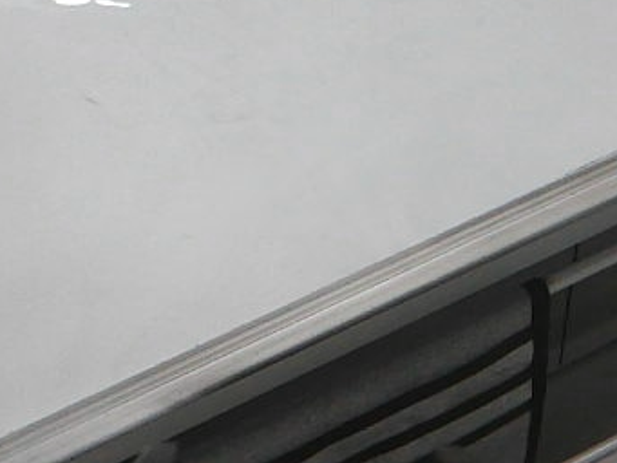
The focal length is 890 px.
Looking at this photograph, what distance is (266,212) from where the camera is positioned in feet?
1.13

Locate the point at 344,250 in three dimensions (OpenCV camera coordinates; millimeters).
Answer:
(15, 8, 358)

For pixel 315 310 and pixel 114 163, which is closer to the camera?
pixel 114 163

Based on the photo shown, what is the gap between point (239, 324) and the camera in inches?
13.85

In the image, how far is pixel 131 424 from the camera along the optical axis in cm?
34.5

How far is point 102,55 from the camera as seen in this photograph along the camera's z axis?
31.4 cm

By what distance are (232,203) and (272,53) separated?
0.190 feet

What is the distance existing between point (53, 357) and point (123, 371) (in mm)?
27

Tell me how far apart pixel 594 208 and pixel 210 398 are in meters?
0.18

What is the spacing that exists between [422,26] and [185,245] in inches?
4.90

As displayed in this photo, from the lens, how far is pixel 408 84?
1.152 ft

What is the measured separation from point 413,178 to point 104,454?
16.7cm

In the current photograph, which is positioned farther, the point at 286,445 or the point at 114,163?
the point at 286,445

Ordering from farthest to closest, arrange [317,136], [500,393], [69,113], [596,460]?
[596,460] > [500,393] > [317,136] > [69,113]

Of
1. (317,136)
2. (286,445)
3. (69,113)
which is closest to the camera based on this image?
(69,113)

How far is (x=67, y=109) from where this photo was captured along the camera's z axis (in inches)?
12.38

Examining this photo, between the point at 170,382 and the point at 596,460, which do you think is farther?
the point at 596,460

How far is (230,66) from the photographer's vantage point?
32.9 cm

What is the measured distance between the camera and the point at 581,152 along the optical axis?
381mm

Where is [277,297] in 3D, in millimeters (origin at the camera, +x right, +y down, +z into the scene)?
(-12, 26, 354)

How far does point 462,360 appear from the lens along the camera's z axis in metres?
0.49

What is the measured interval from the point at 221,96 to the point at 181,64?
0.02 m

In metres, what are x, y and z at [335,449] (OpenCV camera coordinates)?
(0.015, 0.120, 0.487)
